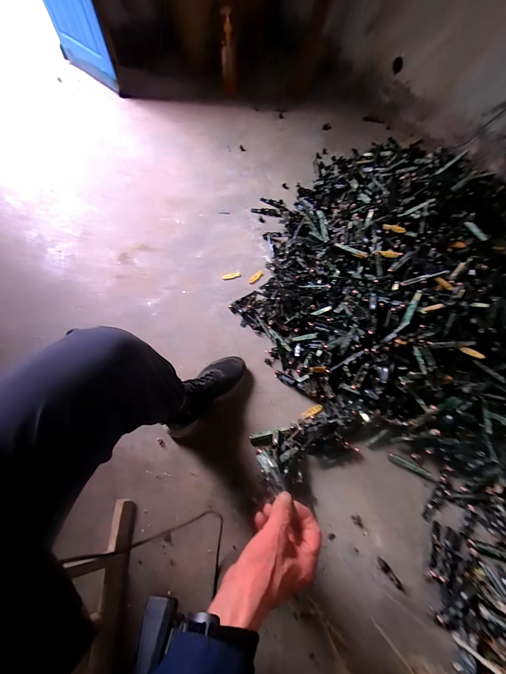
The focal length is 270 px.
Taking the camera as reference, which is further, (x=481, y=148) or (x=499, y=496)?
(x=481, y=148)

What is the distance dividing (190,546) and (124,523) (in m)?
0.156

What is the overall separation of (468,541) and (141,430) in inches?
31.03

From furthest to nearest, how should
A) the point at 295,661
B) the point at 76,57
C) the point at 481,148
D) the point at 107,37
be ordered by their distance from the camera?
the point at 107,37
the point at 76,57
the point at 481,148
the point at 295,661

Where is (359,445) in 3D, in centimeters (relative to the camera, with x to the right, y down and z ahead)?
(26.7, 27.2, 66.4)

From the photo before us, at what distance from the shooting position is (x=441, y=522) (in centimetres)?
59.4

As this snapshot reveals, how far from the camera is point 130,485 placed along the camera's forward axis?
2.043ft

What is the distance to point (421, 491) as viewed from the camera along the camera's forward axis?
0.627 meters

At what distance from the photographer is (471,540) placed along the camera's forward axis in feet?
1.906

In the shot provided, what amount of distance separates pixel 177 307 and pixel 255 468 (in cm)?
49.8

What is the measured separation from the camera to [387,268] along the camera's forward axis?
2.233ft

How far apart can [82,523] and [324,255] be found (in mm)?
893

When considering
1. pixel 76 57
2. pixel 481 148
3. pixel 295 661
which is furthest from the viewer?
pixel 76 57

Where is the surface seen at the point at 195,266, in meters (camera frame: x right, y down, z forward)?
(-0.188, -0.232, 0.867)

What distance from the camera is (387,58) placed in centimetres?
85.5

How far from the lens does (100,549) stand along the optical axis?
0.571m

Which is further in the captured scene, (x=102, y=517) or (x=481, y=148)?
(x=481, y=148)

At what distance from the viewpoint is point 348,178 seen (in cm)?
86.1

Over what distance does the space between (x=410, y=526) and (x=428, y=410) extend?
0.264 meters

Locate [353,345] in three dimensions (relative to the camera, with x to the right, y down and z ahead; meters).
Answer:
(0.253, 0.021, 0.670)

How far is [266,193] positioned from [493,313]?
80.0cm

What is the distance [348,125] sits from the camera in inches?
39.79

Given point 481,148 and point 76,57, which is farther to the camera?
point 76,57
